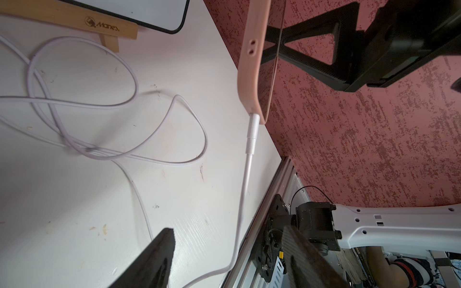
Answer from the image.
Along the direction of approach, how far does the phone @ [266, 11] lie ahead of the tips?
3 centimeters

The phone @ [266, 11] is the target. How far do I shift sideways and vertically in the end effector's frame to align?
right by 2 centimeters and up by 11 centimeters

